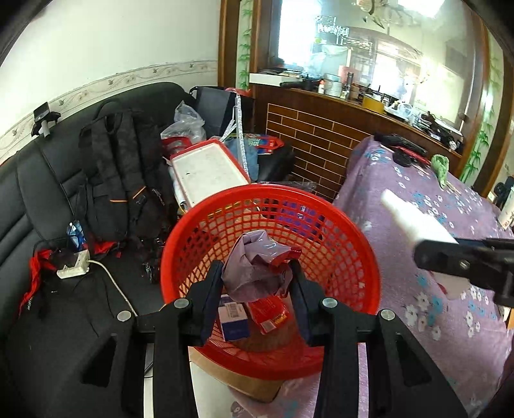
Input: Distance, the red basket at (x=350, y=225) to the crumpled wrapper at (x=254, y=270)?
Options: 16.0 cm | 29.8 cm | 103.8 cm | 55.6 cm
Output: 16.0 cm
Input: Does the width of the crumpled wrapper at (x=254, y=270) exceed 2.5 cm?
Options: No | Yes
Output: Yes
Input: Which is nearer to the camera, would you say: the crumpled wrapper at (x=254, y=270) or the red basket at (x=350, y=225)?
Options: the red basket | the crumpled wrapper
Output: the crumpled wrapper
